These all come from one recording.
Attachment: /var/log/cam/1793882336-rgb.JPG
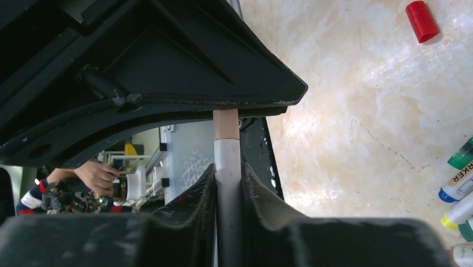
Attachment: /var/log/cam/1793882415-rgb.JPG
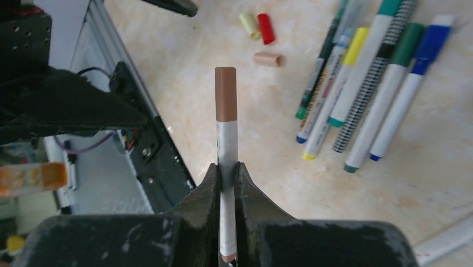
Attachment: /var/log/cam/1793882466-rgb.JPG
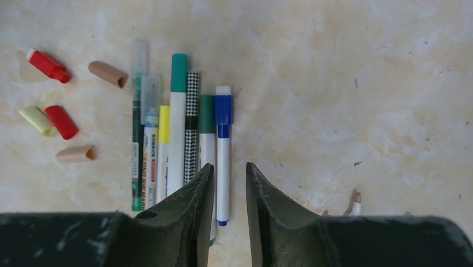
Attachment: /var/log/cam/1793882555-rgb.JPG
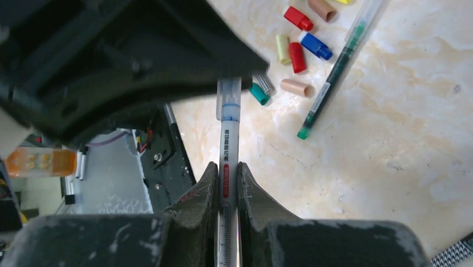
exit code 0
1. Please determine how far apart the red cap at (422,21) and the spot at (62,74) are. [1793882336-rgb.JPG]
Close to 22.9 cm.
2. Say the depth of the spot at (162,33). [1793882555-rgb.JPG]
12.2 cm or so.
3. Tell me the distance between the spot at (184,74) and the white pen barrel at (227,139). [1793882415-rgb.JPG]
About 24.2 cm apart.
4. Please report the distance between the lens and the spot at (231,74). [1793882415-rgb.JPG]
Roughly 13.6 cm from the viewpoint.
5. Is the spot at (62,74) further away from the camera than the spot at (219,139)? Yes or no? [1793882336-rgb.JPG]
no
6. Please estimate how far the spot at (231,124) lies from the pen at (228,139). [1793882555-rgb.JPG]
My estimate is 1.0 cm.
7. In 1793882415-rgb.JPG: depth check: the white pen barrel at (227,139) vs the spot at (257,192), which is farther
The farther one is the white pen barrel at (227,139).
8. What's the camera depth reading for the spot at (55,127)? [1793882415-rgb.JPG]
Roughly 14.6 cm from the viewpoint.
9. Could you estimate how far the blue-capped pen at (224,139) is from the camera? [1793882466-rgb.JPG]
The depth is 18.7 cm.
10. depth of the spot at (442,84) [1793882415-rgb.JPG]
About 17.0 cm from the camera.
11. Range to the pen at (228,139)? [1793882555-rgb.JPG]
Roughly 14.2 cm.
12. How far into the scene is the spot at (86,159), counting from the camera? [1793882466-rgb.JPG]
I'd estimate 20.4 cm.
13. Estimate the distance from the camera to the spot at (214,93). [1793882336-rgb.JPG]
Roughly 10.6 cm.
